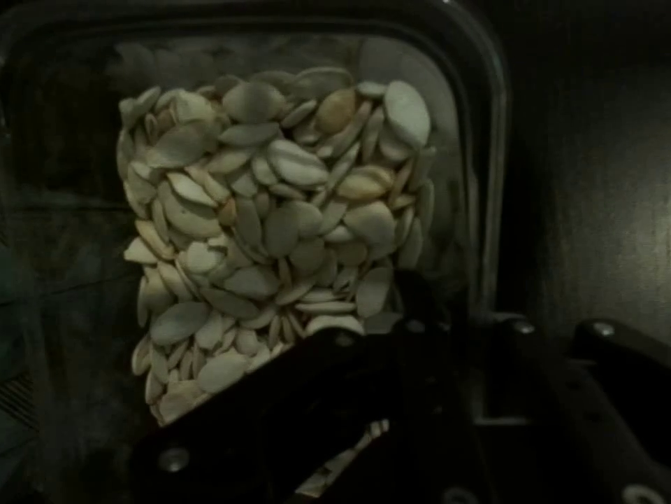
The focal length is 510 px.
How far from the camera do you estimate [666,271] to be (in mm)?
202

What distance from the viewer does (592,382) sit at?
98 mm

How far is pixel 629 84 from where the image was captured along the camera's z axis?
0.20 m

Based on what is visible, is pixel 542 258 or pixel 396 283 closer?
pixel 396 283

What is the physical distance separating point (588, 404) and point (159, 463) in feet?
0.25

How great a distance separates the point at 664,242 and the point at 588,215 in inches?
1.16

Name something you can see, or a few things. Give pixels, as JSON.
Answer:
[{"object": "lunchbox", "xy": [494, 176]}, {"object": "pale seeds", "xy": [268, 209]}]

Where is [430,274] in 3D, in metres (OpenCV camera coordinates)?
(0.033, 0.008, 0.180)

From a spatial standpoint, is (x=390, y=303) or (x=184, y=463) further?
(x=390, y=303)

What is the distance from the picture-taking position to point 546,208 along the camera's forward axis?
0.688 feet

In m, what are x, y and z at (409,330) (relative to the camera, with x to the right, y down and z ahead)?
(0.018, 0.019, 0.127)

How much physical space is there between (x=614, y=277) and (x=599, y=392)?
130mm

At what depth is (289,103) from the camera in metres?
0.18

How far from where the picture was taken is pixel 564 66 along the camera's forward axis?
203 mm

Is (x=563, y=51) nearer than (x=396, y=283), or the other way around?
(x=396, y=283)

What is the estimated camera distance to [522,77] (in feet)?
0.68

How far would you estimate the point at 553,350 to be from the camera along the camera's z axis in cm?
11.7

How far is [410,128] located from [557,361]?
92mm
